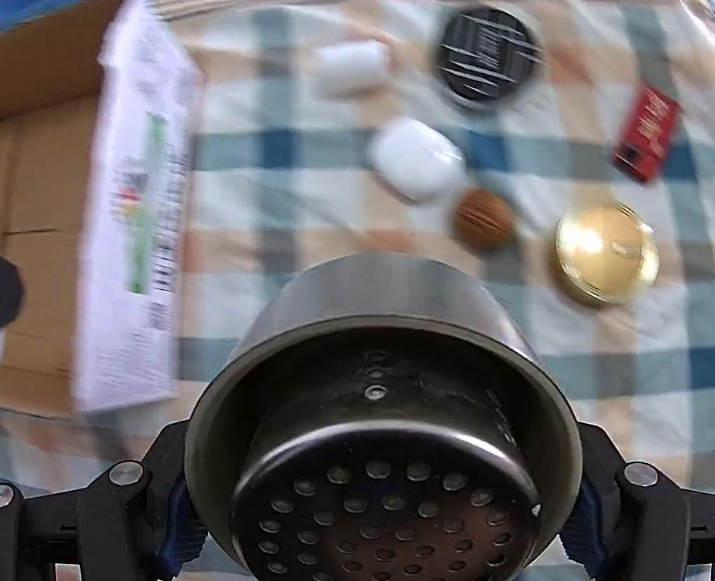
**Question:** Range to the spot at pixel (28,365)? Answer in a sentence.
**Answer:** Seen from the camera, the spot at pixel (28,365) lies at a depth of 0.332 m.

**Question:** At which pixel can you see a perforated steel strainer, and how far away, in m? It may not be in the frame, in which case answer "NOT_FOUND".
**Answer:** (382,455), 0.066 m

